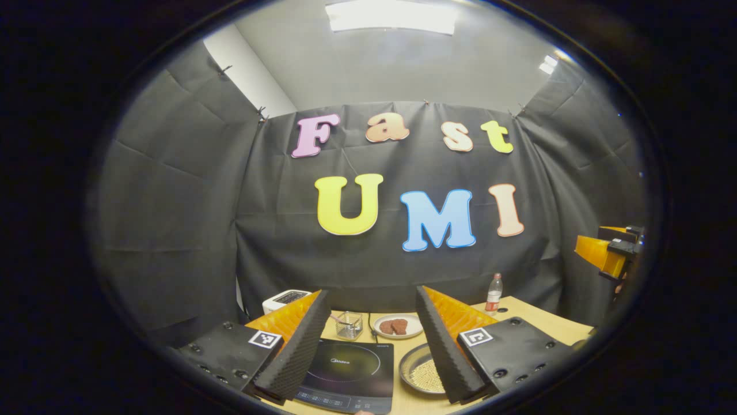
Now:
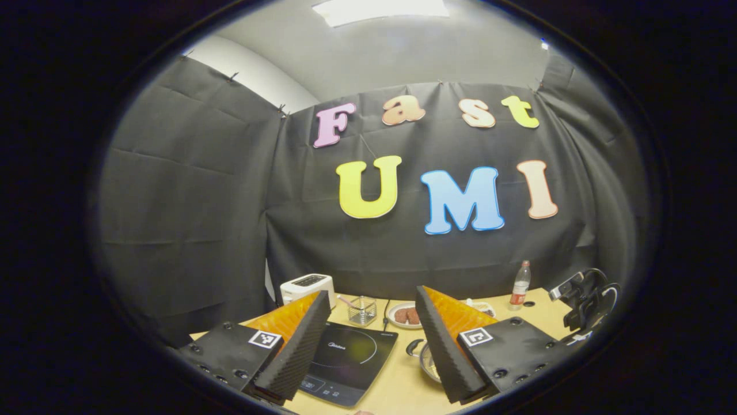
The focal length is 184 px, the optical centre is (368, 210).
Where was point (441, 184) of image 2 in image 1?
[420, 204]
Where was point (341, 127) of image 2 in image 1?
[322, 138]
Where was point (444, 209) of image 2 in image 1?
[421, 228]
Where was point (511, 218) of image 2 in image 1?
[481, 237]
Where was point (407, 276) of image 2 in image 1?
[386, 291]
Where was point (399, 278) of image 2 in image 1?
[378, 292]
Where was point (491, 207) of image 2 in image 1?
[464, 226]
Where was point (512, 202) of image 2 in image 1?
[483, 221]
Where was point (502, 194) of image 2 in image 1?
[475, 215]
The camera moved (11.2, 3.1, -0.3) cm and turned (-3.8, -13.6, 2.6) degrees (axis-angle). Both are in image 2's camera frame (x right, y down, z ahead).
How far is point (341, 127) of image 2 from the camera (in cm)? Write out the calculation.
Same point in image 1: (322, 138)
Lens distortion: too large to triangulate
Depth ≈ 105.6 cm
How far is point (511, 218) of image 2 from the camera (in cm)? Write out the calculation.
Same point in image 1: (481, 237)
Lens distortion: too large to triangulate
Depth ≈ 67.3 cm
